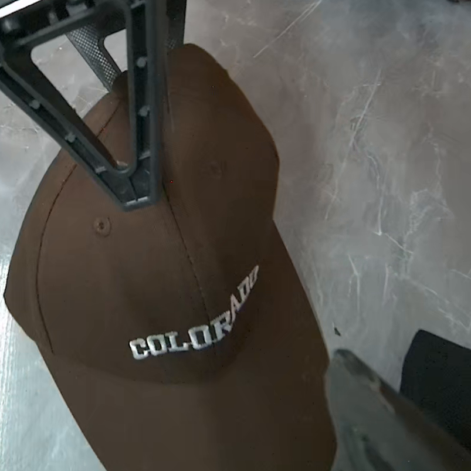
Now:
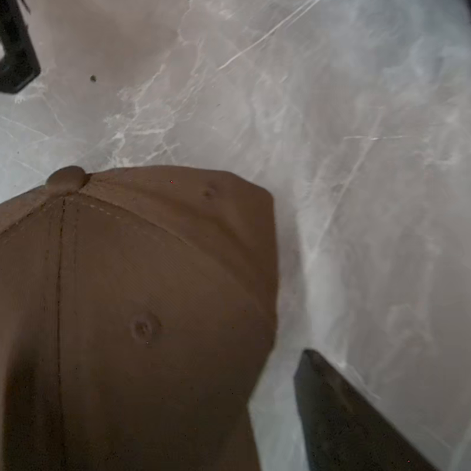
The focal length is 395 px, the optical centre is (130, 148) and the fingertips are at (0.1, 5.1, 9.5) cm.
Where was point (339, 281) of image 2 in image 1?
[367, 180]
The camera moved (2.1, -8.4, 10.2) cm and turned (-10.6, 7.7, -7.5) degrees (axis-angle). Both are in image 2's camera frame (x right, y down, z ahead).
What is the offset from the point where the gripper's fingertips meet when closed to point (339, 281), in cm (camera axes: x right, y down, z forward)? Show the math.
In image 1: (367, 180)
Lens distortion: small
Corrected for the turn = (367, 180) rotated by (10.6, -7.7, 7.5) degrees = (298, 132)
Shift in y = 132 − 281 = -149 px
Pixels from centre = 132 − 148 = -16 px
Depth = (focal length × move down − pixels from centre × move ahead) / shift = (395 × (-8.4) − (-16) × 10.2) / (-149) = (-3318 − (-163.2)) / (-149) = -3154.8 / (-149) = 21.2 cm
Right of the camera ≈ 11.3 cm
Down from the camera ≈ 6.7 cm
Offset = (right, down, depth) − fingertips = (11.3, 6.7, 21.2) − (0.1, 5.1, 9.5) = (11.2, 1.6, 11.7) cm
Would the fingertips close on that exact spot? no
